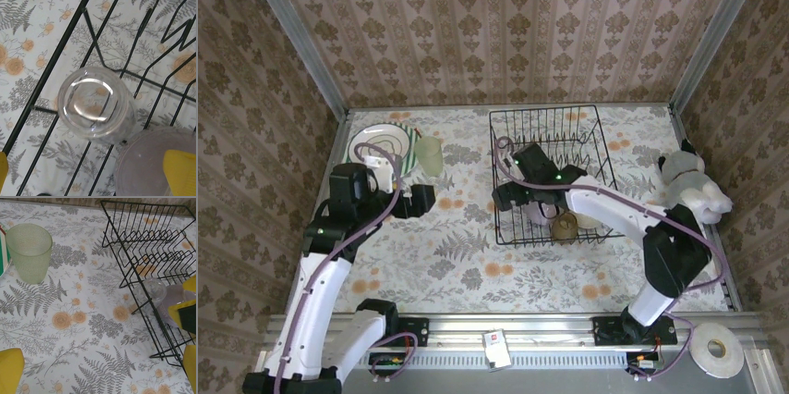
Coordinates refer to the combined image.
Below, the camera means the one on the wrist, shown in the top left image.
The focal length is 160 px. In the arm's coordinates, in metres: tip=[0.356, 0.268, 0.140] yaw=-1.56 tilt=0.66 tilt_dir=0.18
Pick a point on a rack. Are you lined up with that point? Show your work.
Rack: at (49, 68)
Spot straight below the gripper: (96, 143)
Gap right in the picture ≈ -0.026 m
Gap up in the picture ≈ 0.061 m
Picture right, in the arm's axes = (cos(yaw), sin(yaw)) = (cos(-1.56), sin(-1.56)) = (0.011, -1.000)
Picture up, in the arm's axes = (-sin(yaw), cos(yaw)) = (1.000, 0.011)
Move = gap right × picture right + gap up × picture up = -0.026 × (0.011, -1.000) + 0.061 × (1.000, 0.011) = (0.061, 0.027) m
Goal = tip + move = (0.356, 0.268) + (0.061, 0.027) = (0.417, 0.295) m
Distance to move = √(0.061² + 0.027²) = 0.067 m
Lined up (within 0.02 m)? 0.067 ≥ 0.02, so no
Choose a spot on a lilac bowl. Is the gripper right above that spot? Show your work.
Lilac bowl: at (141, 163)
Spot straight below the gripper: (96, 143)
Gap right in the picture ≈ 0.042 m
Gap up in the picture ≈ -0.012 m
Picture right, in the arm's axes = (cos(yaw), sin(yaw)) = (cos(-1.56), sin(-1.56)) = (0.011, -1.000)
Picture up, in the arm's axes = (-sin(yaw), cos(yaw)) = (1.000, 0.011)
Move = gap right × picture right + gap up × picture up = 0.042 × (0.011, -1.000) + (-0.012) × (1.000, 0.011) = (-0.012, -0.042) m
Goal = tip + move = (0.356, 0.268) + (-0.012, -0.042) = (0.344, 0.226) m
Distance to move = √((-0.012)² + (-0.042)²) = 0.044 m
Lined up (within 0.02 m)? 0.044 ≥ 0.02, so no
